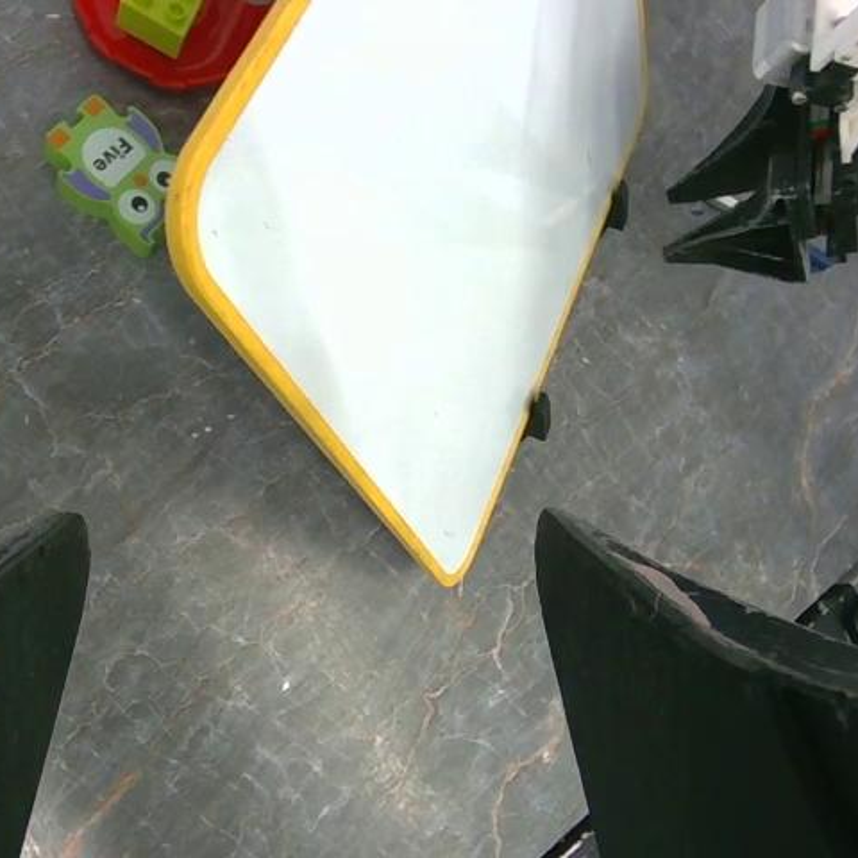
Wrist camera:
**Someone directly in front of the camera, looking back at it, wants to face the green owl block at [108, 156]. Should they turn right or left?**
right

**If the camera turned away from the green owl block at [108, 156] by mistake, from which edge of the view would the green owl block at [108, 156] leave, left or right?**
left

